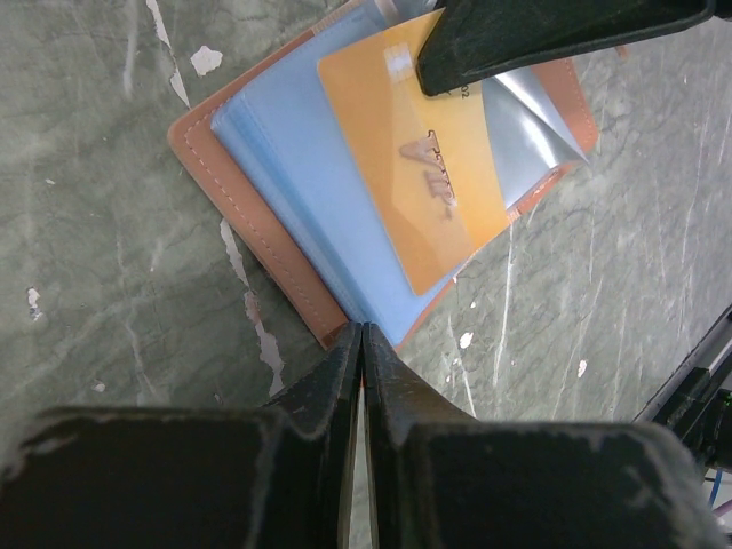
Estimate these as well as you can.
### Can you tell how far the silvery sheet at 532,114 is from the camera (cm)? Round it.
17

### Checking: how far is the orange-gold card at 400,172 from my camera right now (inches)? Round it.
6

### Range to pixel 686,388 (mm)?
370

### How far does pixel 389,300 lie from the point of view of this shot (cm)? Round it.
15

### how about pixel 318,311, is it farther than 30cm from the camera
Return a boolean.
False

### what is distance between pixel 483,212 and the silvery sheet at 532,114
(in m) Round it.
0.04

